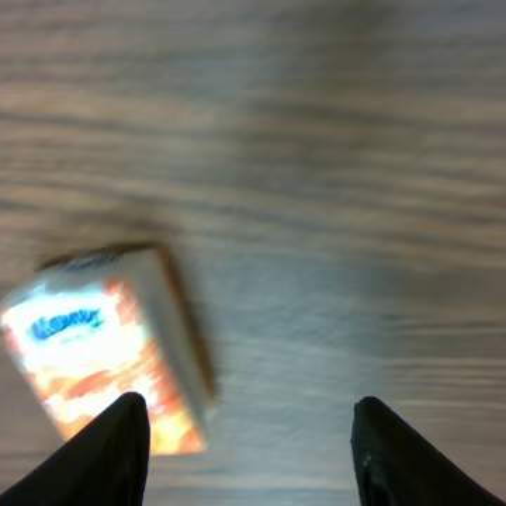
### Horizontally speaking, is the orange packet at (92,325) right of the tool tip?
no

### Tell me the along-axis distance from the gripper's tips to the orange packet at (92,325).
~5.0 cm

